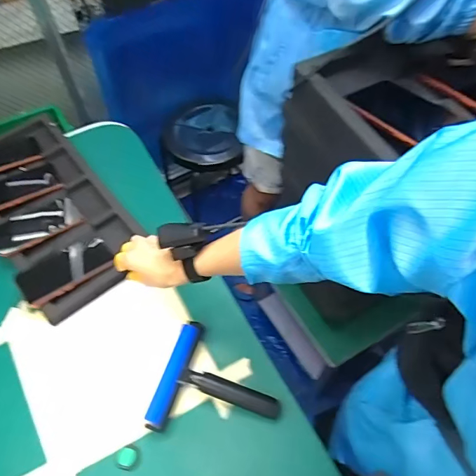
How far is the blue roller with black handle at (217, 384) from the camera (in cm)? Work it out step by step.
Endpoints: (145, 414), (281, 414)
Physical size: about 20.2 cm
Size in pixels = 281 - 145 = 136 px
Focal length: about 400 px
Distance = focal length * physical size / size in pixels = 400 * 20.2 / 136 = 59.4 cm
